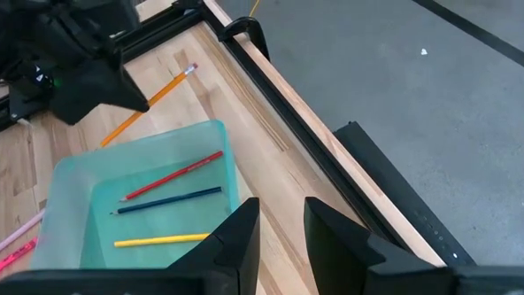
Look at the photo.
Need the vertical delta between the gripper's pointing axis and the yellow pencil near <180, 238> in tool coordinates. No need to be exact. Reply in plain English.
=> 179 millimeters down in the wrist view.
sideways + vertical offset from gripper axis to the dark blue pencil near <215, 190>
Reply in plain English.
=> The alignment correction needed for the dark blue pencil near <215, 190> in the end effector's frame is 72 millimeters to the left and 129 millimeters down.
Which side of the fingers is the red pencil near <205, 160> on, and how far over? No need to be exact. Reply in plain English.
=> Close to 91 millimeters to the left.
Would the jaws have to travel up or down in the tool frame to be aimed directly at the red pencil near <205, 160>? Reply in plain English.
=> In the tool frame, pointing straight at the red pencil near <205, 160> requires the gripper to move down.
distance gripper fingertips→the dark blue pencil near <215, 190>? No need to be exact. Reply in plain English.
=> The fingertips are 313 millimeters from the dark blue pencil near <215, 190>.
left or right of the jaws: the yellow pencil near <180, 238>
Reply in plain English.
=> Pretty sure it's left.
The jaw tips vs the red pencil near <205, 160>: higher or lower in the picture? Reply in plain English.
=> The jaw tips are lower in the picture.
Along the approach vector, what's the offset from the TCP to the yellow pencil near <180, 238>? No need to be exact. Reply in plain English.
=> About 229 millimeters along the axis.
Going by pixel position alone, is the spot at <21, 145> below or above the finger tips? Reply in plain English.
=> In the picture, the spot at <21, 145> is above the finger tips.
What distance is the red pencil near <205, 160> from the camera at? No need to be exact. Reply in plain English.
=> Roughly 442 millimeters.
